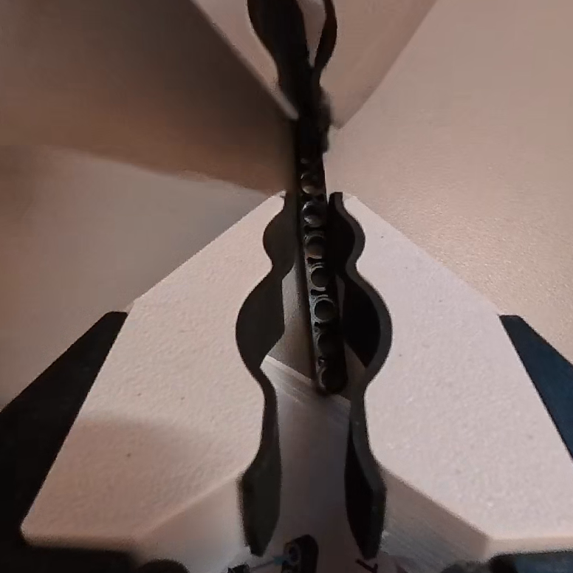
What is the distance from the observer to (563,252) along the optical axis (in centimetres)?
15.3

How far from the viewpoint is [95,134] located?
0.518ft

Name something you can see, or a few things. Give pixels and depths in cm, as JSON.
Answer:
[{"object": "long black holed beam", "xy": [320, 297], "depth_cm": 14.2}]

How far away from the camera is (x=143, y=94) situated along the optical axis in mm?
161

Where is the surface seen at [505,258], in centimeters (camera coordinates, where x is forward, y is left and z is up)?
(15.3, -5.7, 0.8)

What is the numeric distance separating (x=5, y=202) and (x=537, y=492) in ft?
0.455

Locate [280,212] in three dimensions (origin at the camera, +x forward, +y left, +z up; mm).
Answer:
(121, 1, 16)

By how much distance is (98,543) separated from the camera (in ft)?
0.215

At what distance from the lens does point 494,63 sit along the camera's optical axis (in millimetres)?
165

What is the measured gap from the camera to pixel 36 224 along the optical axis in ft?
0.499

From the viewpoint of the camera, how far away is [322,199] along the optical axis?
0.149 m

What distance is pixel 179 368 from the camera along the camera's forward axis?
86mm

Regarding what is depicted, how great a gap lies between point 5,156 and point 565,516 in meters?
0.149
